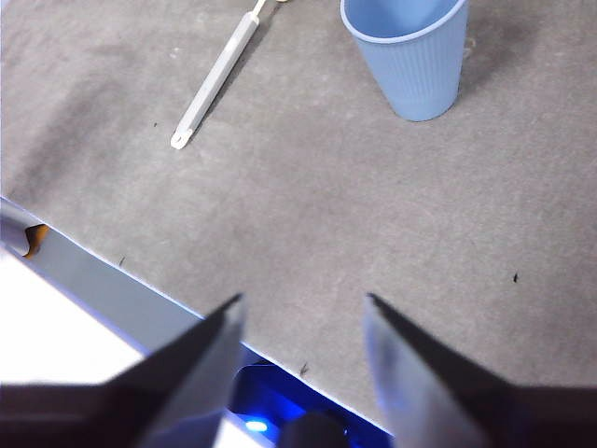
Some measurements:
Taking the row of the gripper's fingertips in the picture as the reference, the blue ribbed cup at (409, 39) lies above it.
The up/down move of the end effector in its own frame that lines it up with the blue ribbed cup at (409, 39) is 83 mm up.
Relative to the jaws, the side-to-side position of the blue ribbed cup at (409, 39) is 63 mm right.
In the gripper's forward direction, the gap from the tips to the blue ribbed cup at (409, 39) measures 164 mm.
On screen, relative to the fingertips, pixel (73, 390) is lower.
